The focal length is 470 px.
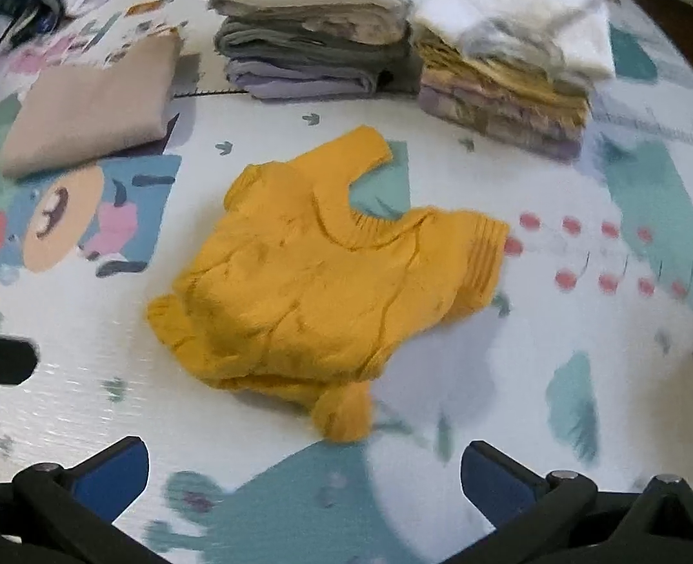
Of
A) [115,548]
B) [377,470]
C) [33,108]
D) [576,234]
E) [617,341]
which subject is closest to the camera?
[115,548]

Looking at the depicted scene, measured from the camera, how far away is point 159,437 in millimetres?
372

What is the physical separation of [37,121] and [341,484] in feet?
2.061

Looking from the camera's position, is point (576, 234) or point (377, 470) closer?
point (377, 470)

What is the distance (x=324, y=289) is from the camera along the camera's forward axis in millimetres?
328

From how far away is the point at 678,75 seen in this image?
735 millimetres

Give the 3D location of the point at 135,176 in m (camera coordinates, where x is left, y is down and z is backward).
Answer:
(0.260, -0.136, -0.543)

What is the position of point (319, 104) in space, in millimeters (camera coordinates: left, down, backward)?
(33, -239, -608)

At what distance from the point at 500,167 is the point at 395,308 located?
316 millimetres

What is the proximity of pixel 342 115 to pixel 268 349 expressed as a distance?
394mm

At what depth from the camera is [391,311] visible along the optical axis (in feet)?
1.052

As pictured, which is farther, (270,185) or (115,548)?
(270,185)

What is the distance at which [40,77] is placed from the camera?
24.46 inches

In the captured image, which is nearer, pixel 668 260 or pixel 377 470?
pixel 377 470

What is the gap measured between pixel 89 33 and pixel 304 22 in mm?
588

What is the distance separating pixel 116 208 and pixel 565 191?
0.539 metres

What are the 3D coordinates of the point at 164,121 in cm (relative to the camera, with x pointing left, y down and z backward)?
(23.2, -21.3, -56.5)

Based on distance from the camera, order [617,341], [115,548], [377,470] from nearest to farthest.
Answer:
[115,548] → [377,470] → [617,341]

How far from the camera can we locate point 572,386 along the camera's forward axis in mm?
399

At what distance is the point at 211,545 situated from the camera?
1.060 feet

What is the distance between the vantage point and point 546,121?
0.512 metres

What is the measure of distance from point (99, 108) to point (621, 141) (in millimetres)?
734

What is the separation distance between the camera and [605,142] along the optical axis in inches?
23.16
